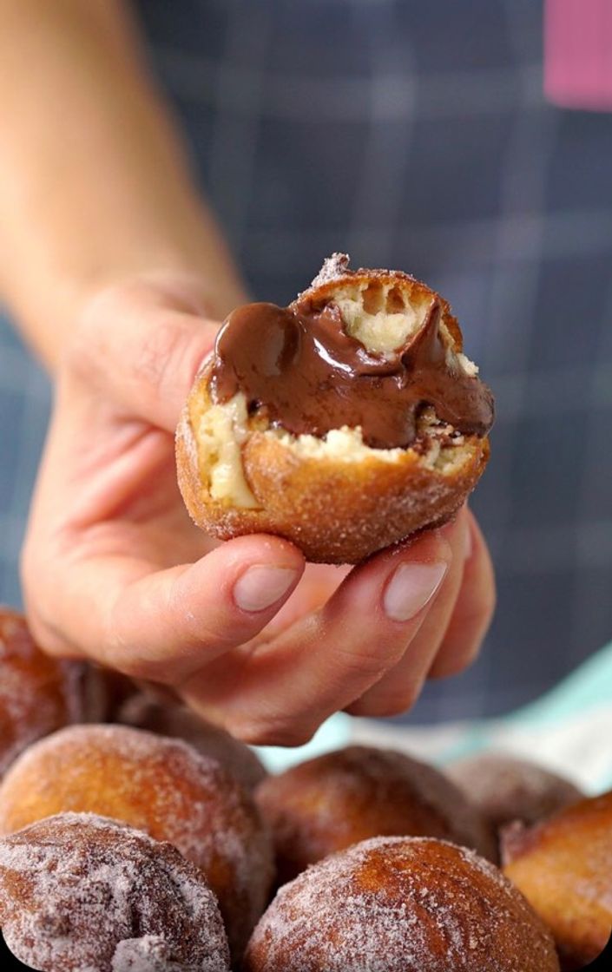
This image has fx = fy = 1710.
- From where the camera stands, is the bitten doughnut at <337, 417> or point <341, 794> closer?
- The bitten doughnut at <337, 417>
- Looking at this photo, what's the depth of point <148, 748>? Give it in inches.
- 16.2 inches
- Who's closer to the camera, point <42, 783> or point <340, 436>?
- Point <340, 436>
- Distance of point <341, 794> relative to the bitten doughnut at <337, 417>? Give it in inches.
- 4.6 inches
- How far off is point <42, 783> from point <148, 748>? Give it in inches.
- 1.1 inches
